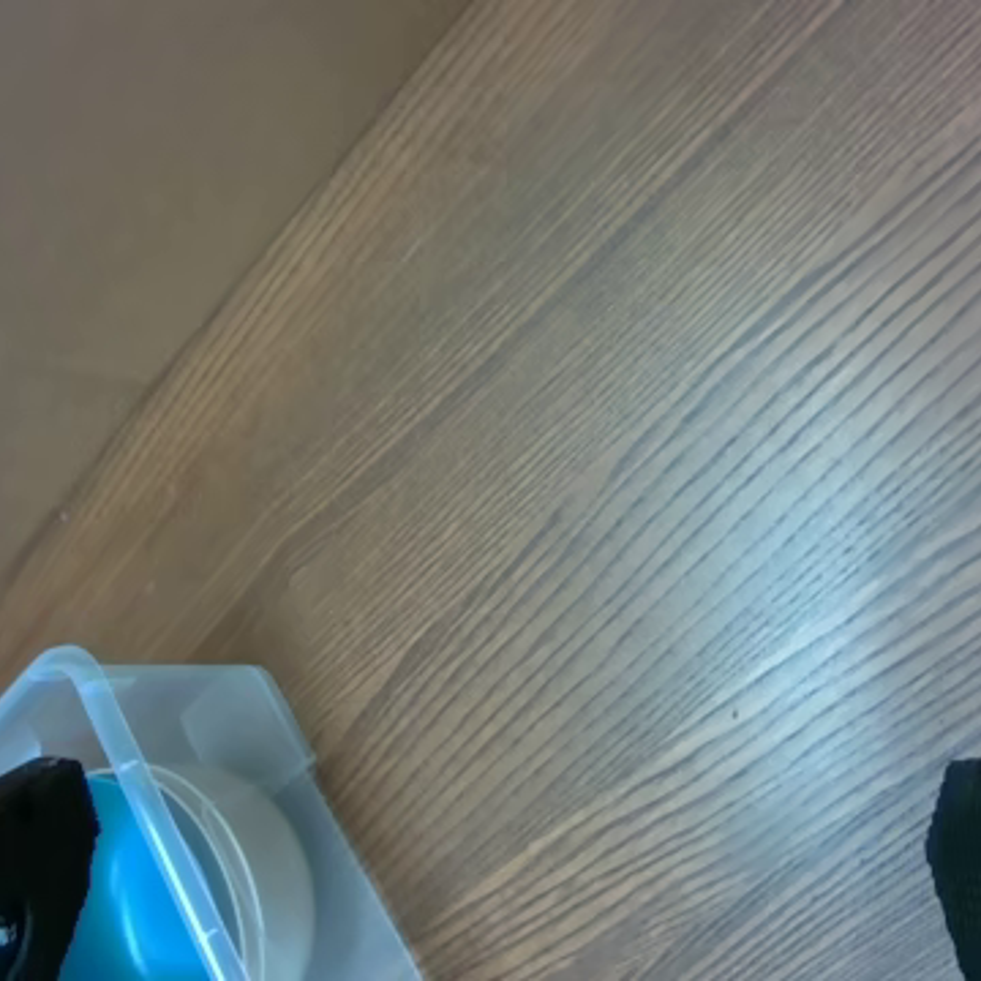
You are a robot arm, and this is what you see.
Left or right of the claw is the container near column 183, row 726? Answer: left
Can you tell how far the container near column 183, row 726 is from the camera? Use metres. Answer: 0.480
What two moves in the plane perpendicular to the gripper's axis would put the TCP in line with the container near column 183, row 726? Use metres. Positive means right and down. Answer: -0.174, 0.247
